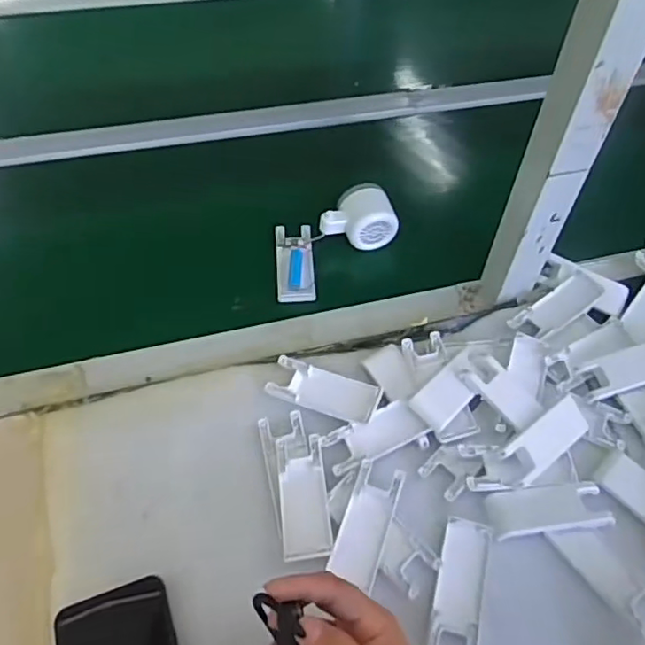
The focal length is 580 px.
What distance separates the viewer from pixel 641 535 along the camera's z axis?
46.2 centimetres

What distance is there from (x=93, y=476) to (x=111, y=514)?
38 mm

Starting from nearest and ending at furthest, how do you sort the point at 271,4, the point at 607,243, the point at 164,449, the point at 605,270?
the point at 164,449, the point at 605,270, the point at 607,243, the point at 271,4

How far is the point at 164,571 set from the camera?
0.47 metres

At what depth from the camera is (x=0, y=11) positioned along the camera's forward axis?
90.6cm

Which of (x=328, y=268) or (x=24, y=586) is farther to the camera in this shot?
(x=328, y=268)

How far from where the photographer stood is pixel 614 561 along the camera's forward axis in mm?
452

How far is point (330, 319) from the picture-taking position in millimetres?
594

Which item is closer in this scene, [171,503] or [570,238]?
[171,503]

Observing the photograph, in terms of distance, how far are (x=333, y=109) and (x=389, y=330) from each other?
1.339 ft

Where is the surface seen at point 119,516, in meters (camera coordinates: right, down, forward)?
(-0.166, 0.159, 0.494)

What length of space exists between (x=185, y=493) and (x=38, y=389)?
0.578ft

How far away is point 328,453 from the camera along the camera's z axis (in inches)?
20.07

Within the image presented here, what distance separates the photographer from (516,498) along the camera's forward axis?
48.3cm

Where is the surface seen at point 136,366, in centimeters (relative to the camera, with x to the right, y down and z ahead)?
(-18.1, 4.3, 58.5)

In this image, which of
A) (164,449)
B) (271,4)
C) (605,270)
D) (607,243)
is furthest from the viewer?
(271,4)

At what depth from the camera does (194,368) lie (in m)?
0.58

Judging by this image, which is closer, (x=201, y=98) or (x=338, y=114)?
(x=338, y=114)

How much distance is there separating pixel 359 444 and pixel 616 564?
0.746 ft

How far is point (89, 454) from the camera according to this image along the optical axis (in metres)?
0.52

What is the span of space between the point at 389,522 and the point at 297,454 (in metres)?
0.10

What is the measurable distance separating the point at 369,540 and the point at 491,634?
0.11m

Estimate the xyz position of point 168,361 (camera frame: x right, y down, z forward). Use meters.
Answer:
(-0.151, 0.039, 0.588)
